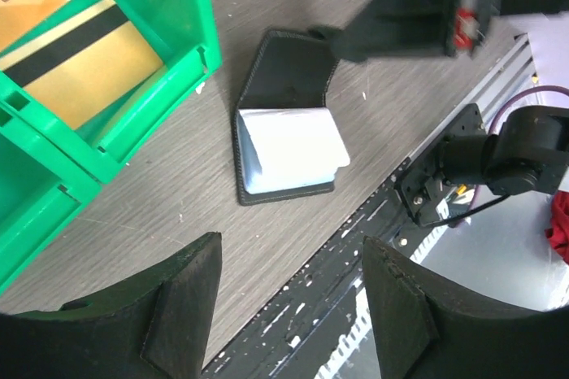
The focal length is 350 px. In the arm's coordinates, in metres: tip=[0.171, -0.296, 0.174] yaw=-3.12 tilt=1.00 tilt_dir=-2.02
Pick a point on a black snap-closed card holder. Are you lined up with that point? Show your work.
Black snap-closed card holder: at (295, 63)
Spot straight below the gripper: (178, 216)
Error right in the image: about 0.085 m
Error up in the image: about 0.126 m
Image right, in the arm's axes = (cos(yaw), sin(yaw)) = (cos(-3.12), sin(-3.12)) = (-1.000, -0.022)
Image up, in the arm's axes = (-sin(yaw), cos(yaw)) = (0.022, -1.000)
Move = error right * image right + error up * image up = 0.085 * (-1.000, -0.022) + 0.126 * (0.022, -1.000) = (-0.082, -0.128) m
Target = tip + move = (0.171, -0.296) + (-0.082, -0.128) = (0.089, -0.424) m
Distance to move = sqrt((-0.082)^2 + (-0.128)^2) = 0.152 m
Lined up (within 0.02 m)? 0.152 >= 0.02, so no
